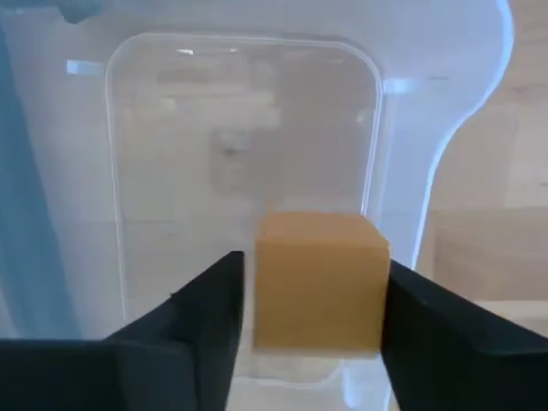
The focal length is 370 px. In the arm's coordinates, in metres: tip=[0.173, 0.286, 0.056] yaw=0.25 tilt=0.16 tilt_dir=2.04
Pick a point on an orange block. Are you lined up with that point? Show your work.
Orange block: pixel (316, 281)
Spot straight below the gripper: (303, 273)
Offset right in the image ≈ 0.002 m
Offset up in the image ≈ 0.007 m (as if seen from straight overhead; perspective puts the point's pixel below the landing spot)
Image right, in the arm's axes = (cos(yaw), sin(yaw)) = (cos(0.25), sin(0.25)) = (0.969, 0.247)
Image up, in the arm's axes = (-sin(yaw), cos(yaw)) = (-0.247, 0.969)
Move = offset right × image right + offset up × image up = 0.002 × (0.969, 0.247) + 0.007 × (-0.247, 0.969) = (0.000, 0.007) m
Goal = tip + move = (0.173, 0.286) + (0.000, 0.007) = (0.173, 0.293) m
Distance to move = √(0.000² + 0.007²) = 0.007 m
Lined up (within 0.02 m)? 0.007 < 0.02, so yes
